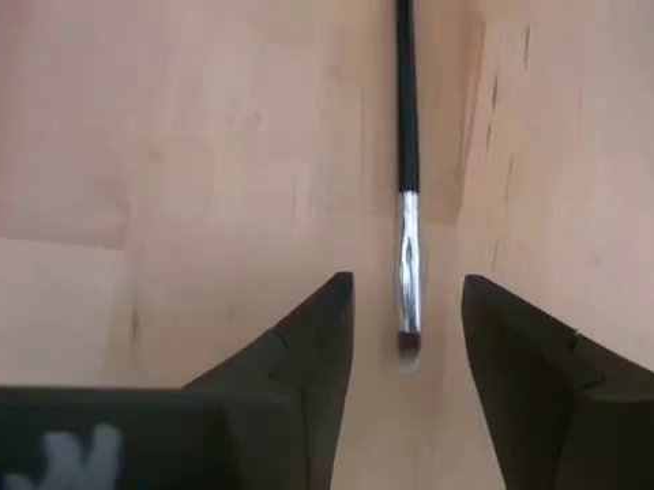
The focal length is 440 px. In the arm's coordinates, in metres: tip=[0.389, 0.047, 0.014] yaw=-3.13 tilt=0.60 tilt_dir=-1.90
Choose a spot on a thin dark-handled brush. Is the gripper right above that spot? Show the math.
Thin dark-handled brush: pixel (409, 131)
Spot straight below the gripper: (393, 324)
Gap right in the picture ~ 0.004 m
Gap up in the picture ~ 0.059 m
Picture right, in the arm's axes = (cos(yaw), sin(yaw)) = (cos(-3.13), sin(-3.13)) = (-1.000, -0.012)
Picture up, in the arm's axes = (-sin(yaw), cos(yaw)) = (0.012, -1.000)
Move = gap right * picture right + gap up * picture up = 0.004 * (-1.000, -0.012) + 0.059 * (0.012, -1.000) = (-0.003, -0.059) m
Goal = tip + move = (0.389, 0.047) + (-0.003, -0.059) = (0.386, -0.012) m
Distance to move = sqrt((-0.003)**2 + (-0.059)**2) = 0.059 m
Lined up (within 0.02 m)? 0.059 >= 0.02, so no
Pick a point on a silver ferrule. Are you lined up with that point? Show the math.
Silver ferrule: pixel (409, 198)
Spot straight below the gripper: (393, 324)
Gap right in the picture ~ 0.004 m
Gap up in the picture ~ 0.038 m
Picture right, in the arm's axes = (cos(yaw), sin(yaw)) = (cos(-3.13), sin(-3.13)) = (-1.000, -0.012)
Picture up, in the arm's axes = (-sin(yaw), cos(yaw)) = (0.012, -1.000)
Move = gap right * picture right + gap up * picture up = 0.004 * (-1.000, -0.012) + 0.038 * (0.012, -1.000) = (-0.004, -0.038) m
Goal = tip + move = (0.389, 0.047) + (-0.004, -0.038) = (0.385, 0.009) m
Distance to move = sqrt((-0.004)**2 + (-0.038)**2) = 0.038 m
Lined up (within 0.02 m)? 0.038 >= 0.02, so no
